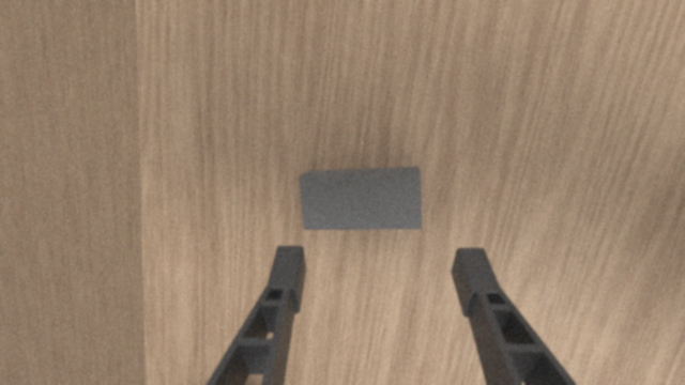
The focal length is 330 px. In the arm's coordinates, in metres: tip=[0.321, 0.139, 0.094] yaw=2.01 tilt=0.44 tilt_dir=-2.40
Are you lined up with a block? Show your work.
Block: pixel (362, 199)
Where the gripper would land: (386, 215)
Offset right in the image ≈ -0.014 m
Offset up in the image ≈ 0.010 m
Image right, in the arm's axes = (cos(yaw), sin(yaw)) = (cos(2.01), sin(2.01)) = (-0.425, 0.905)
Image up, in the arm's axes = (-sin(yaw), cos(yaw)) = (-0.905, -0.425)
Move = offset right · image right + offset up · image up = -0.014 · (-0.425, 0.905) + 0.010 · (-0.905, -0.425) = (-0.003, -0.017) m
Target = tip + move = (0.321, 0.139) + (-0.003, -0.017) = (0.318, 0.122) m
Distance to move = √((-0.003)² + (-0.017)²) = 0.017 m
Lined up (within 0.02 m)? 0.017 < 0.02, so yes
